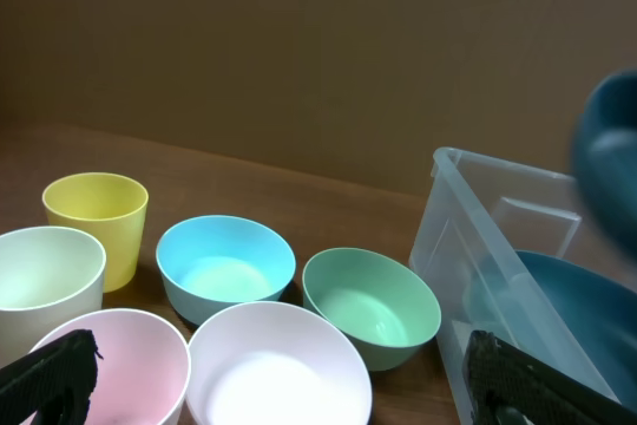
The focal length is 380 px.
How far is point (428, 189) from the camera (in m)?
0.626
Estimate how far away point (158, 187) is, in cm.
50.0
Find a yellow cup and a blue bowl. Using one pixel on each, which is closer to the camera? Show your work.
Yellow cup: pixel (94, 201), depth ≈ 33.4 cm
Blue bowl: pixel (225, 259), depth ≈ 38.8 cm
Compare the depths: 33.4 < 38.8
Closer to the camera: yellow cup
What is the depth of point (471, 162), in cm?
41.2
